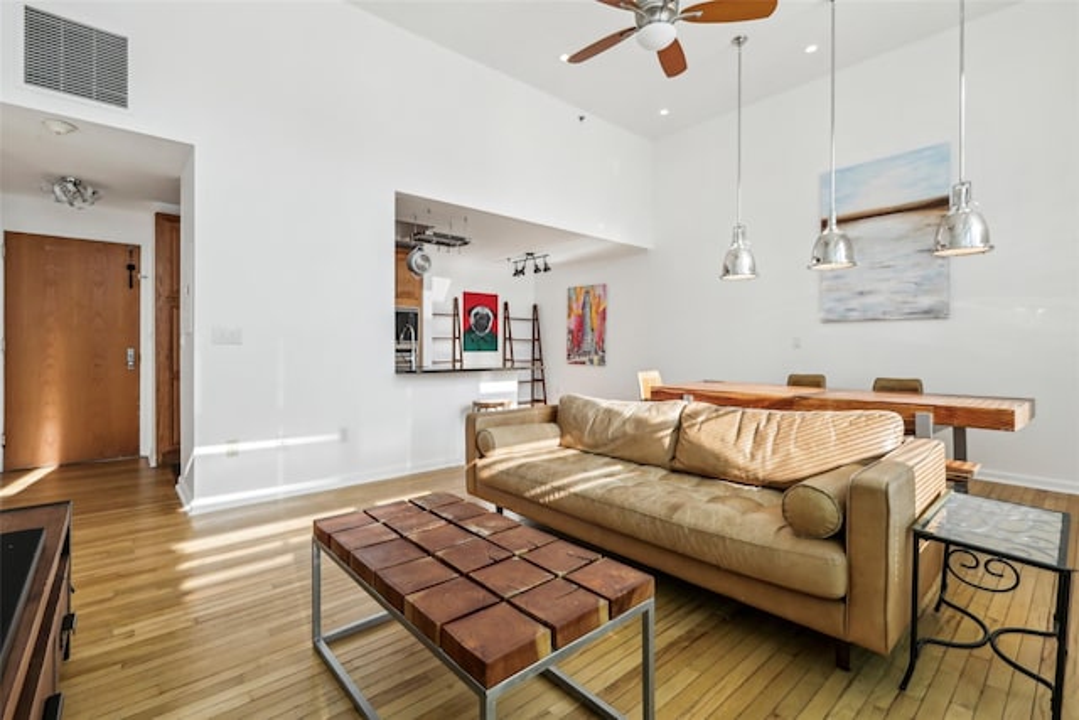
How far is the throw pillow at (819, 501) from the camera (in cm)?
168.0
